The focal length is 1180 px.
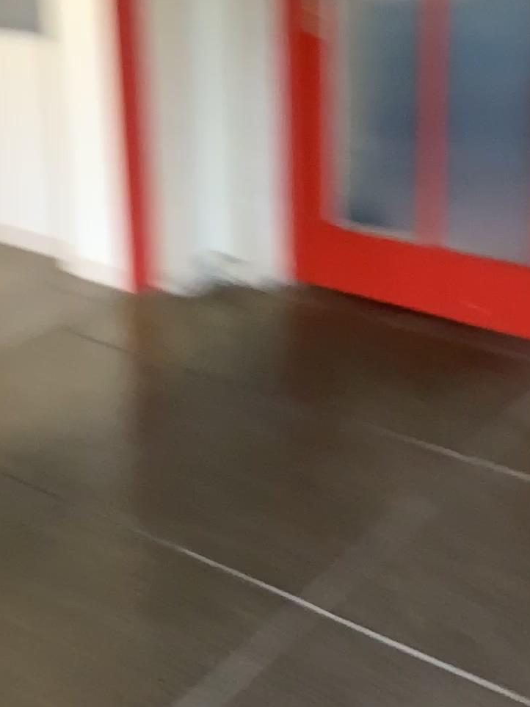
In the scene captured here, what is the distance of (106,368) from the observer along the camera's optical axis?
3429 millimetres

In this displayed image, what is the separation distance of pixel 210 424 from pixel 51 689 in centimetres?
102

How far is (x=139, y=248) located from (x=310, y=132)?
69cm

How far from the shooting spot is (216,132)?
377cm

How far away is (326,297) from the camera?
3893 millimetres

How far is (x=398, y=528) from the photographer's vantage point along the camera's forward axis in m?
2.62

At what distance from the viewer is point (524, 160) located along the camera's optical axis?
3348 mm

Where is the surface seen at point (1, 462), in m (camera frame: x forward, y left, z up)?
(2.94, 0.64, -0.26)

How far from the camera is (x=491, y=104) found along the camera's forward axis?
3339 mm

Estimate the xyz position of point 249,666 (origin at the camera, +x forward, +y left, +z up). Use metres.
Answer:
(2.23, 0.03, -0.56)

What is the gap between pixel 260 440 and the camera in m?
3.01

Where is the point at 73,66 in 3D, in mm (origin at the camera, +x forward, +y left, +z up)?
(3801, 628, 933)

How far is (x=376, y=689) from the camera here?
2.16 m

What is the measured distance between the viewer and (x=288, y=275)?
3.97 metres
